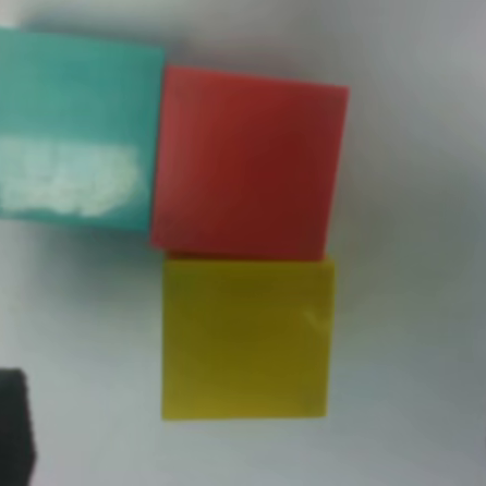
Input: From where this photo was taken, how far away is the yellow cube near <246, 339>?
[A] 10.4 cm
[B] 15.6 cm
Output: B
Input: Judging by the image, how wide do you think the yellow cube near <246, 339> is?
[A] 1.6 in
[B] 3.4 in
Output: A
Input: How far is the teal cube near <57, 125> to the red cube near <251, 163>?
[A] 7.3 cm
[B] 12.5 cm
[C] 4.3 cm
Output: C
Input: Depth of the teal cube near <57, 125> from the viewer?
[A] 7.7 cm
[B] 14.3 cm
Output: B
